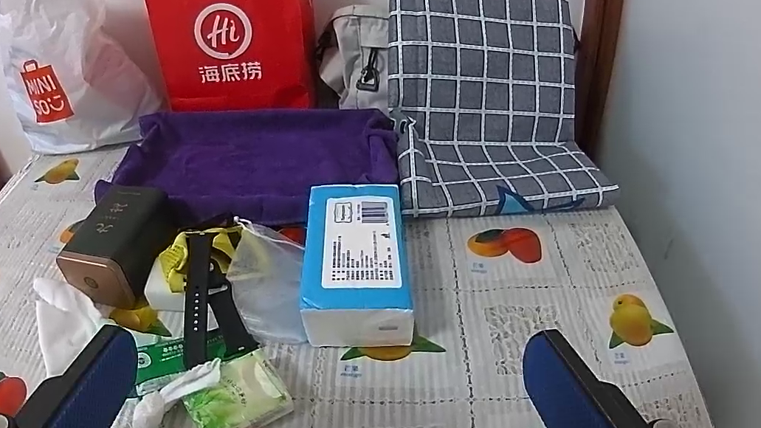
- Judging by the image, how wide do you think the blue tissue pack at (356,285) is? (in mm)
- 86mm
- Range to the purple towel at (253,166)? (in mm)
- 599mm
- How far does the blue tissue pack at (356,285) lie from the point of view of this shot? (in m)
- 0.357m
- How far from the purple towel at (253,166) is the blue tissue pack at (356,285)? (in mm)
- 293mm
